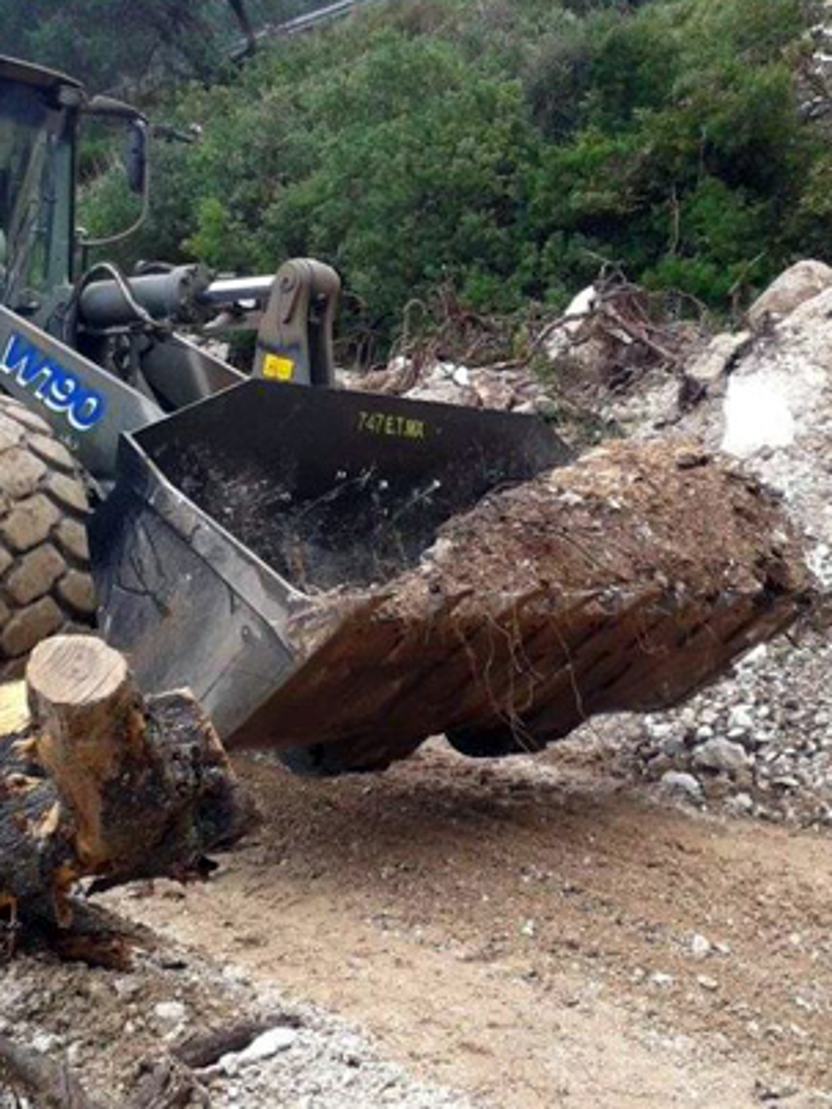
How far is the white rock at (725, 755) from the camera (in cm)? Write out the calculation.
Edges: (696, 748), (751, 764)
True size ≈ 21.5 cm
Size in pixels = sqrt((751 - 696)^2 + (764 - 748)^2) = 57 px
Focal length ≈ 1890 px
Distance = focal length * true size / size in pixels = 1890 * 21.5 / 57 = 712.9 cm
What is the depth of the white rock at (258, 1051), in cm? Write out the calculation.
Edges: (219, 1068), (297, 1031)
True size ≈ 18.2 cm
Size in pixels = sqrt((297 - 219)^2 + (1068 - 1031)^2) = 86 px
Distance = focal length * true size / size in pixels = 1890 * 18.2 / 86 = 400.0 cm
